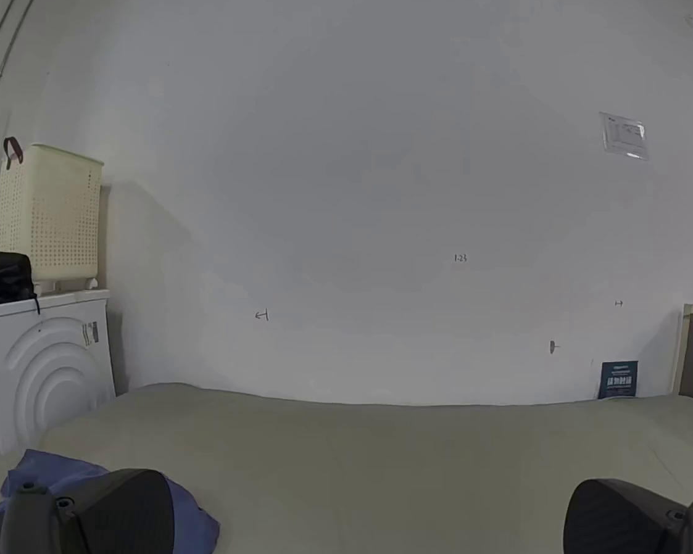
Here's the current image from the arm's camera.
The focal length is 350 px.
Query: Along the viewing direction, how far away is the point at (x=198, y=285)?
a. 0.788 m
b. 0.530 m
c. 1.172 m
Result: c. 1.172 m
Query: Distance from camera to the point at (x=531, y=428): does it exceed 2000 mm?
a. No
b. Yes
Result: a. No
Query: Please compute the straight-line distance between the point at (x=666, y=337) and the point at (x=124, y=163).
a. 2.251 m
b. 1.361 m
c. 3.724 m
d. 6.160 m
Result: a. 2.251 m
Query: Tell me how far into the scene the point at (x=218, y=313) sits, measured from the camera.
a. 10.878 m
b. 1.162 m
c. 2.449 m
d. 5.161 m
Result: b. 1.162 m
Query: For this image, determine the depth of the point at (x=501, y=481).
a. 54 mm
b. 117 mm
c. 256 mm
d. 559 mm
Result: d. 559 mm
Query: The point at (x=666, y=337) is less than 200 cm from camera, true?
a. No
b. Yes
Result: b. Yes
